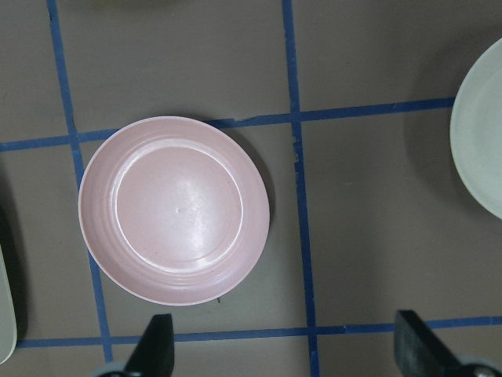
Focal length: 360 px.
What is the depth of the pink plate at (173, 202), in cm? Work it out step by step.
Real size ≈ 20.2 cm
Opposite edges: (79, 211), (268, 211)
Size in pixels = 268 - 79 = 189 px
Distance from the camera = focal length * real size / size in pixels = 360 * 20.2 / 189 = 38.5 cm
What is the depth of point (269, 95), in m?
0.382
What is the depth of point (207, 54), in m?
0.379
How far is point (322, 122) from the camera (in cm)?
38.2
